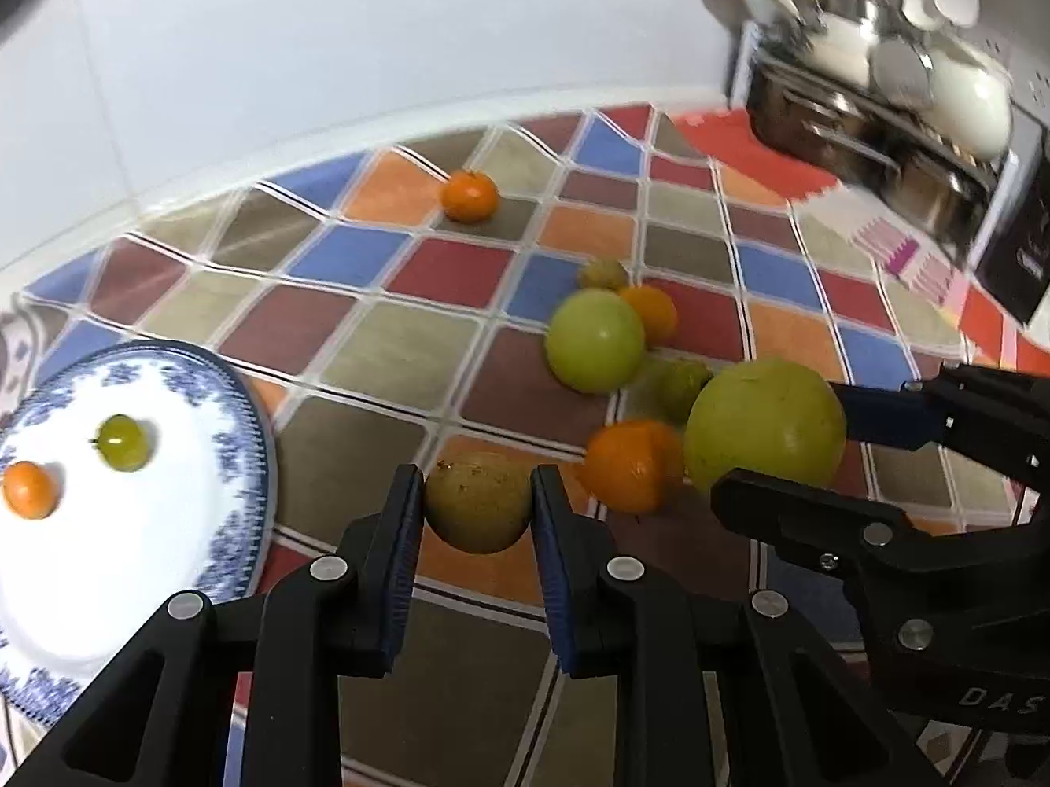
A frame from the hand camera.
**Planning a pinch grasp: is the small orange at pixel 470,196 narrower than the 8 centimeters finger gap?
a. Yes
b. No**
a. Yes

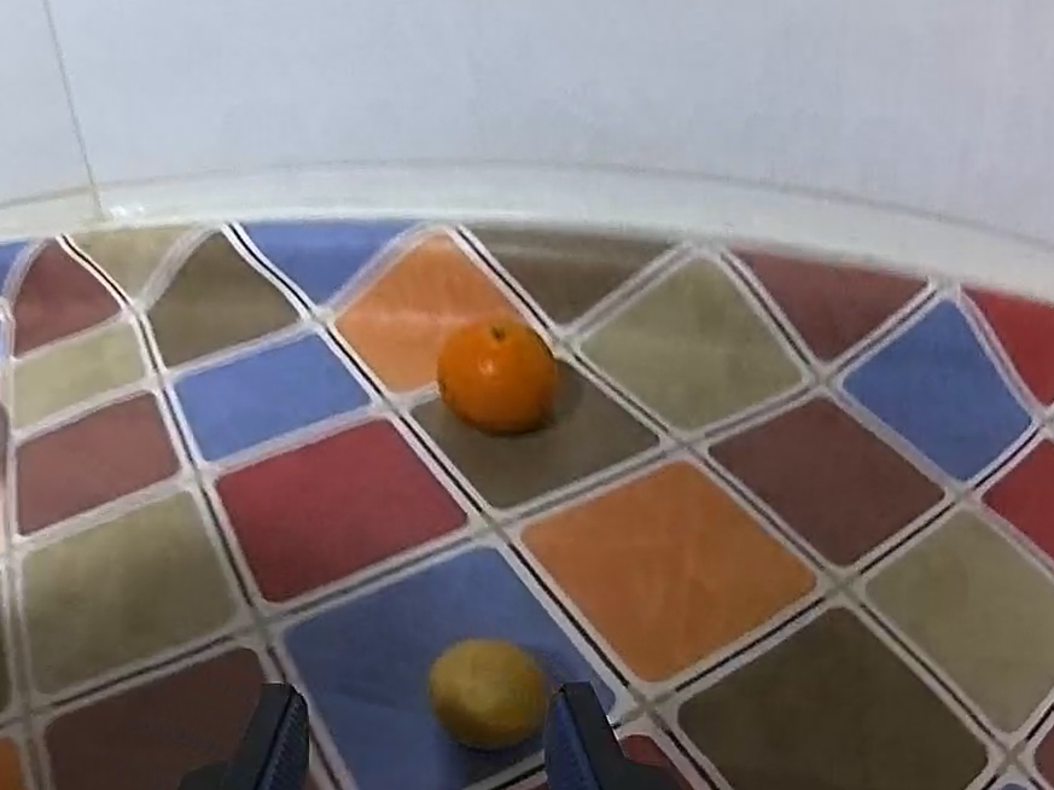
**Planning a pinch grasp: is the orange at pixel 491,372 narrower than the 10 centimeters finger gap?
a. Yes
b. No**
a. Yes

